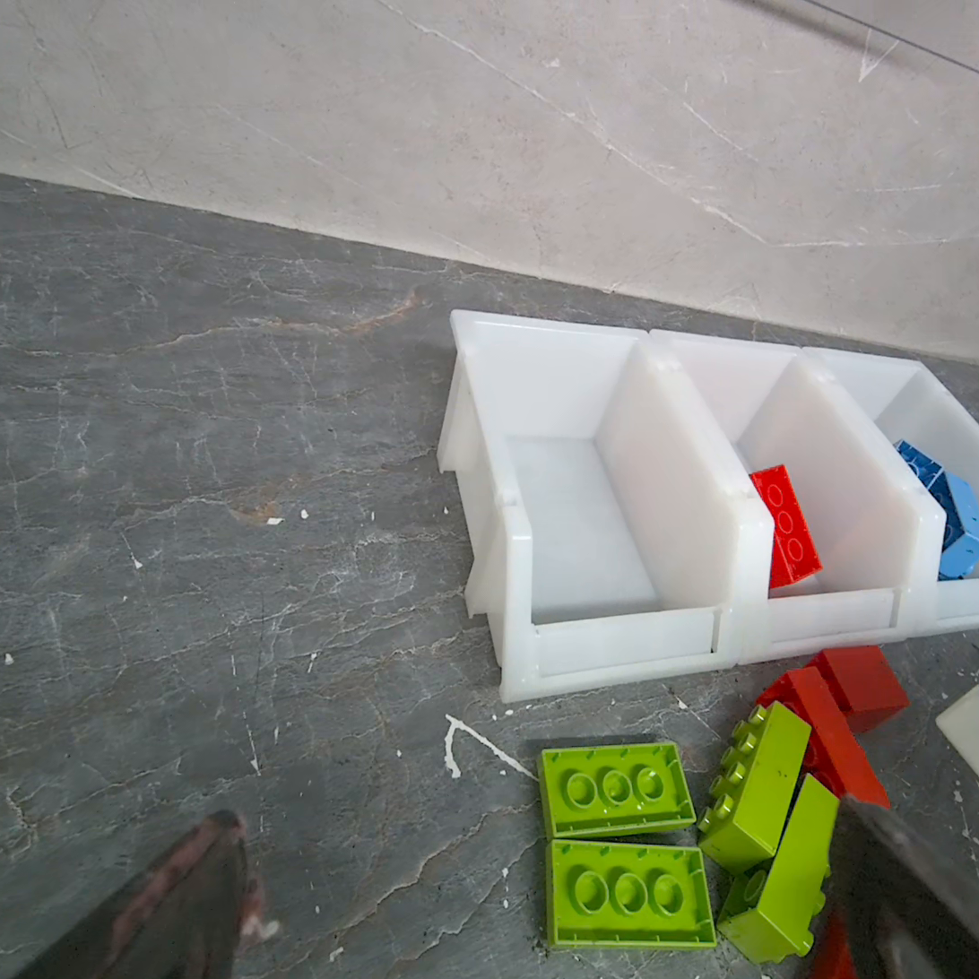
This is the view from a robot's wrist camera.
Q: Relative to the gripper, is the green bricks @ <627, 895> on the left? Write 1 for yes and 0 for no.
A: 0
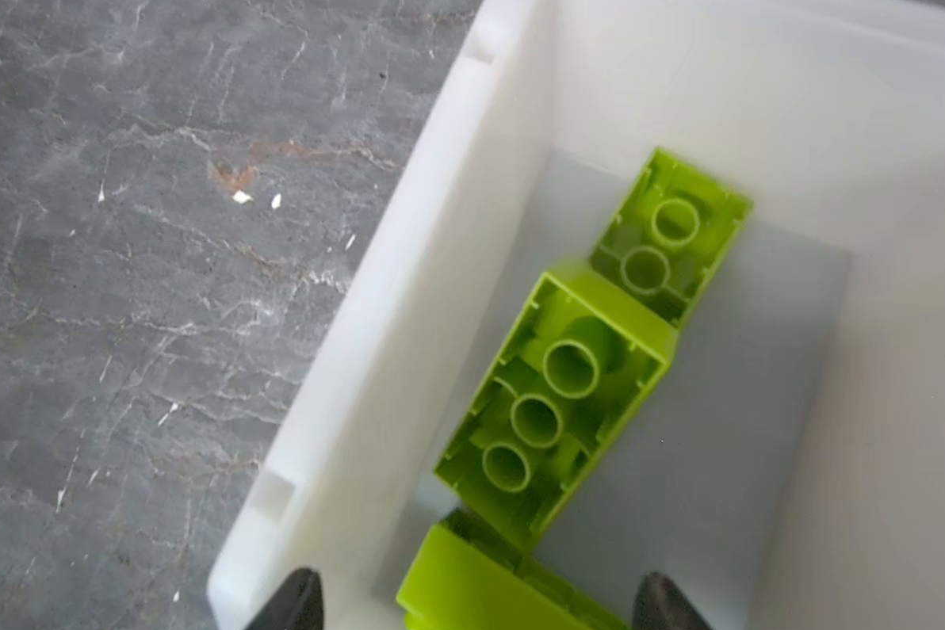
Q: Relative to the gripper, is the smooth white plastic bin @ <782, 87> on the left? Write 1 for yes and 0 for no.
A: 0
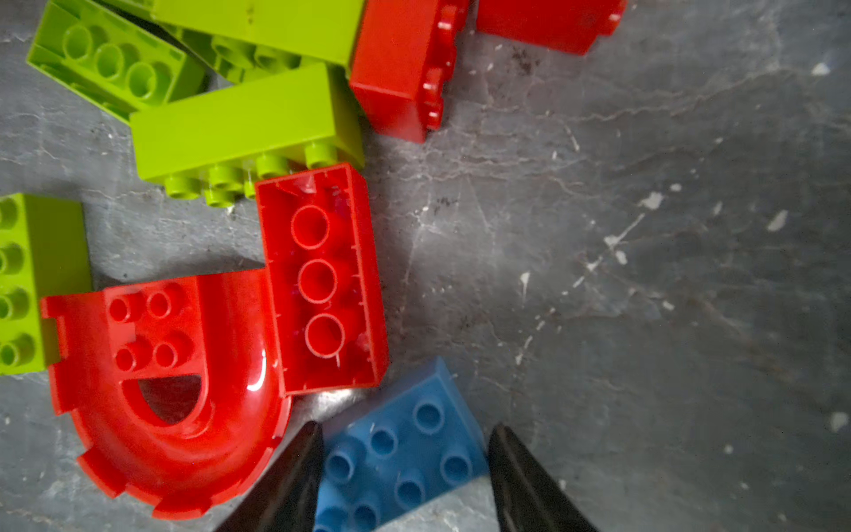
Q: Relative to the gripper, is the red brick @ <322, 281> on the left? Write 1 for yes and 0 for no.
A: 1
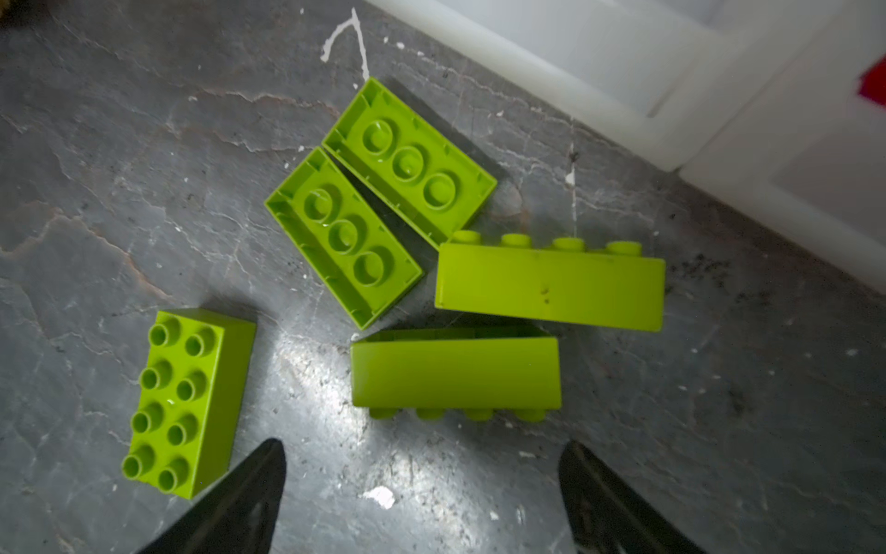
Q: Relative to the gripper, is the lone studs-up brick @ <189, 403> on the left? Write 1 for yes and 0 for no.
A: 1
